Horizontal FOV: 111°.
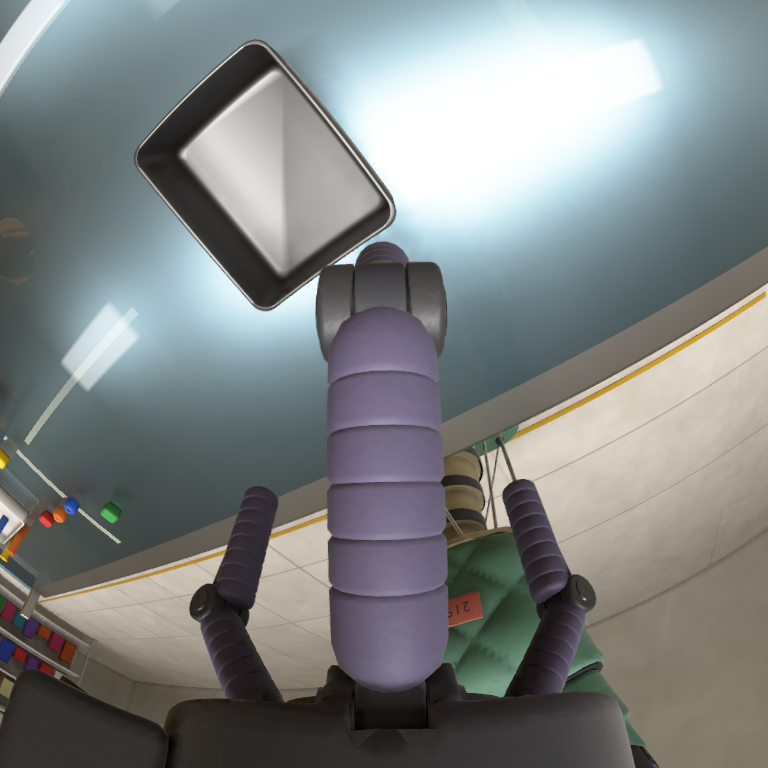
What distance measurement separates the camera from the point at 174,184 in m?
0.196

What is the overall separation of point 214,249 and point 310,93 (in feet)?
0.336

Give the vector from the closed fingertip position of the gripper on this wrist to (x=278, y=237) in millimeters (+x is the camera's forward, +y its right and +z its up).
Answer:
(117, -72, 116)

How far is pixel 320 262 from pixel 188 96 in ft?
0.414

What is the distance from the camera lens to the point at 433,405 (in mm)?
44

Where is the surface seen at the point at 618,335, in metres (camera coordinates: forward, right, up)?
(0.316, 0.213, 0.044)

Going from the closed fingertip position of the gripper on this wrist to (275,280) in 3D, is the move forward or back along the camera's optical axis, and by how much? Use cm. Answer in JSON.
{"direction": "forward", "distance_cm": 12.7}

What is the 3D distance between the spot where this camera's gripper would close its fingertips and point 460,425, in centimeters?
24.9

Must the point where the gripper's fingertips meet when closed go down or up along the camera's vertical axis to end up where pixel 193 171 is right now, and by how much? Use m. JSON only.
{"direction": "up", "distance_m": 0.160}

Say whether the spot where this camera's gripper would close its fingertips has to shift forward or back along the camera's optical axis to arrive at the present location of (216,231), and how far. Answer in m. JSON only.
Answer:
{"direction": "forward", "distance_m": 0.086}

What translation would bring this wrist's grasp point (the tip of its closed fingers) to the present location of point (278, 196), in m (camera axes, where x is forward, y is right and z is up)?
(0.102, -0.070, 0.140)

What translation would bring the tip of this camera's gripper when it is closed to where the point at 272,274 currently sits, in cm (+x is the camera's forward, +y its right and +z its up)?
(12.7, -7.8, 9.3)

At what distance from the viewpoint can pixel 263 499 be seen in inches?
5.44

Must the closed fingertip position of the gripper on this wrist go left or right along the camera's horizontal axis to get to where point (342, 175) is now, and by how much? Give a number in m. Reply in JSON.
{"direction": "left", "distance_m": 0.028}

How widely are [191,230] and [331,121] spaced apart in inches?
3.83

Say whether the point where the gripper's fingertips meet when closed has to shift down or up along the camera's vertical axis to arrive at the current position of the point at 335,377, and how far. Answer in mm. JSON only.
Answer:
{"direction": "up", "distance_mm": 19}

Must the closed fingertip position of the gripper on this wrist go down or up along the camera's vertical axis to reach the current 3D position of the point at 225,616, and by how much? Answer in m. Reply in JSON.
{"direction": "down", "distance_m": 0.052}

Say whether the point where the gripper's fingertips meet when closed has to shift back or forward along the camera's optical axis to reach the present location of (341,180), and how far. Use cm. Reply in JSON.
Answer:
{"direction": "forward", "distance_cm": 9.7}

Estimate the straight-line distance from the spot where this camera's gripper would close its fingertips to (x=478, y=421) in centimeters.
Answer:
25.2

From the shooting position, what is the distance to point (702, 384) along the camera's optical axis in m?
1.331
